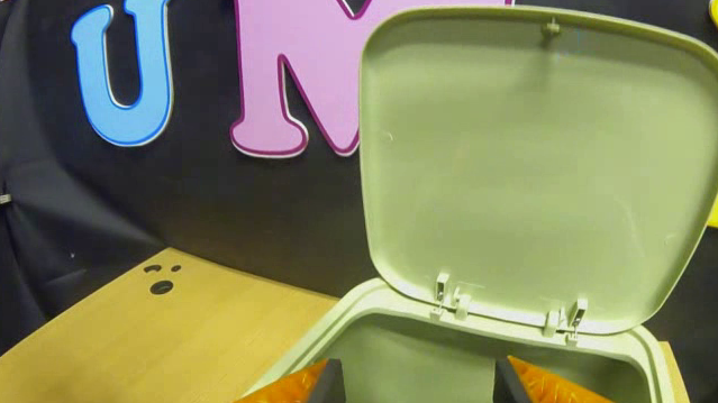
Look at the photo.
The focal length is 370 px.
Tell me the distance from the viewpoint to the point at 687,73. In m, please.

0.10 m

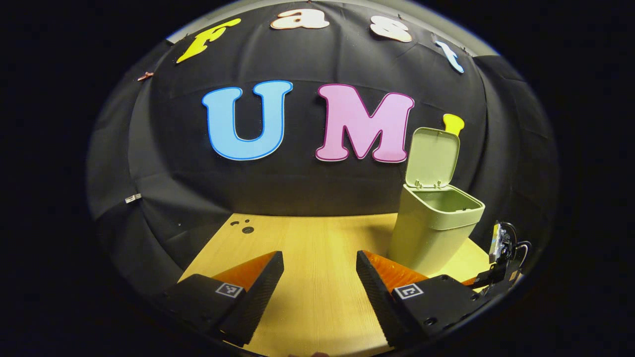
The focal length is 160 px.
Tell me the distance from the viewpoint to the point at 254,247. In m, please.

0.51 m

